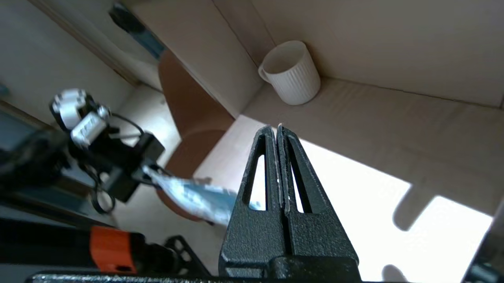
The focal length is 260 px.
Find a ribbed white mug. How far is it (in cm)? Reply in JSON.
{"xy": [291, 74], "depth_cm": 47.5}
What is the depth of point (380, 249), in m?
0.33
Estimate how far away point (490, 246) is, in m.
0.29
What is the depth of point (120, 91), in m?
2.52
